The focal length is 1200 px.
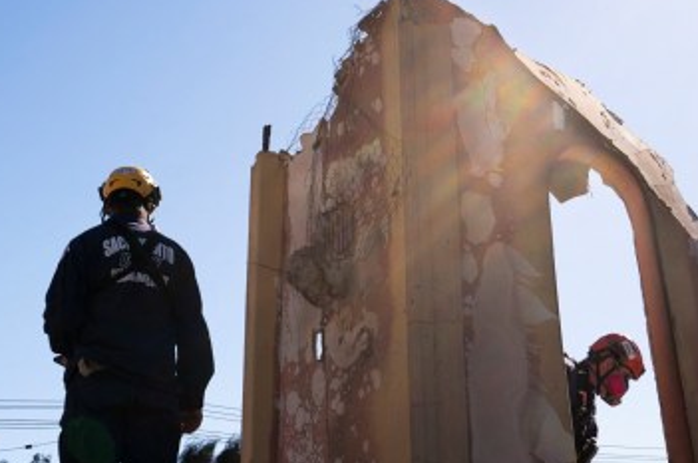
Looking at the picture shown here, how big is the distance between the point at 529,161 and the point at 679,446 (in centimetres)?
151

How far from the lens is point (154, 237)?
5.55m

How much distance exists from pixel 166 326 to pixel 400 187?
124 centimetres

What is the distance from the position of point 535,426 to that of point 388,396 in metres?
0.65

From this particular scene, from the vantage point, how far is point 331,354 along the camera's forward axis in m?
5.85

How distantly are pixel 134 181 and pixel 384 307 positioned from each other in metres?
1.39

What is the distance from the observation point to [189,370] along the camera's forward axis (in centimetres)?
550

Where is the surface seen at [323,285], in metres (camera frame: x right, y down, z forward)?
(-0.13, 0.27, 5.94)

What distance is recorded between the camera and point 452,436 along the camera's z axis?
485 centimetres

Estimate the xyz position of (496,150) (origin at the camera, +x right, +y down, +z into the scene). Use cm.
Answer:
(68, -37, 554)

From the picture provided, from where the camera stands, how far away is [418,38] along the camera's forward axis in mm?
5586

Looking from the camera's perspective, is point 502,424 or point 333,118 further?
point 333,118

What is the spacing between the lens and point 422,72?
554cm

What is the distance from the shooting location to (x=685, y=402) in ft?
18.5

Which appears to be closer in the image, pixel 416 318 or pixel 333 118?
pixel 416 318

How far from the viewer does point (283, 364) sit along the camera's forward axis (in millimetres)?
6595

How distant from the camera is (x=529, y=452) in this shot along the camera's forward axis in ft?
16.6

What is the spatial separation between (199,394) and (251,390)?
1.13m

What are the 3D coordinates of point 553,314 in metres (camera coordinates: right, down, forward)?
(0.92, 0.37, 5.34)

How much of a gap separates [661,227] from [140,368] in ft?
8.70
